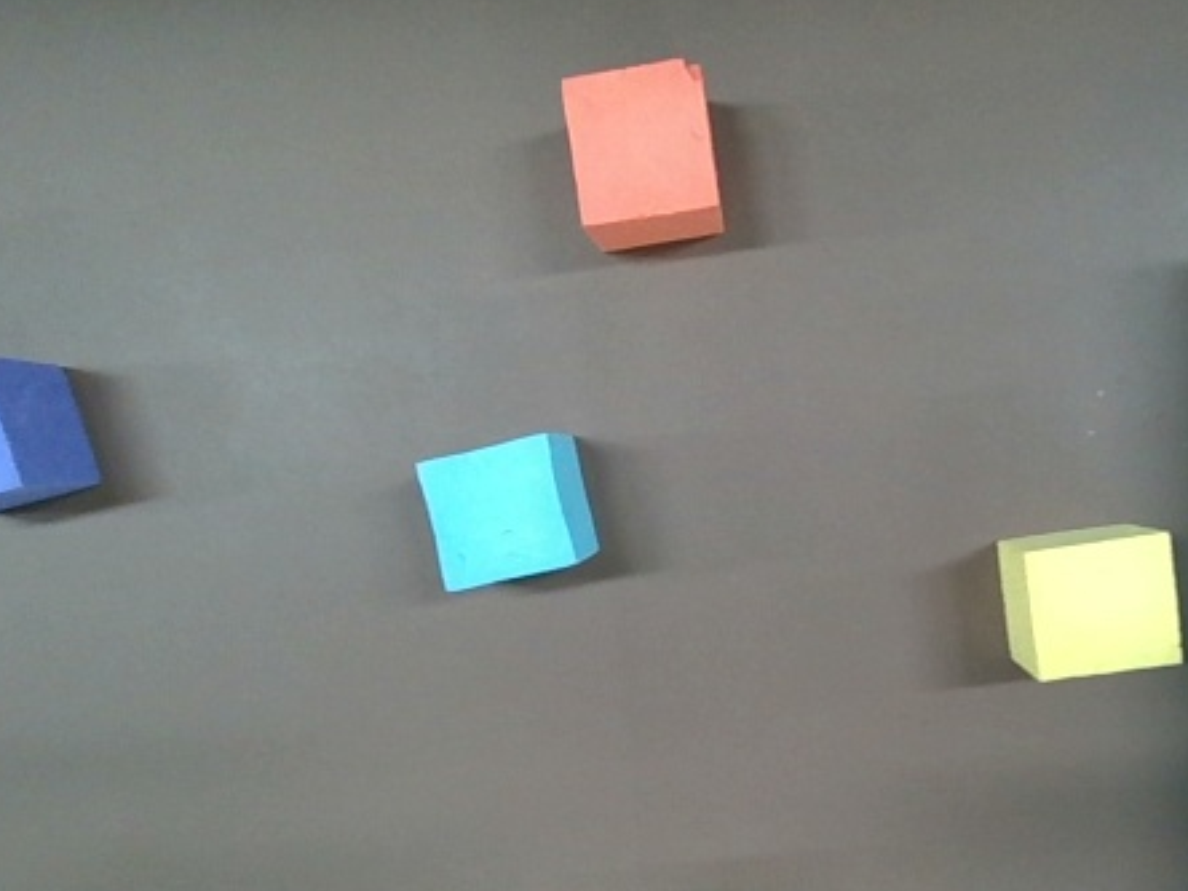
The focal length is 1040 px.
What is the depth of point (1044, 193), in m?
0.493
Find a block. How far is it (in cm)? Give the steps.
Location: (640, 143)
Opposite edges: (573, 166), (710, 144)
Size in pixels = sqrt((710 - 573)^2 + (166 - 144)^2) = 139 px
Physical size ≈ 6.0 cm
Depth = focal length * physical size / size in pixels = 1040 * 6.0 / 139 = 44.9 cm
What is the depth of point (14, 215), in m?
0.512
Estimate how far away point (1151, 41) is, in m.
0.482
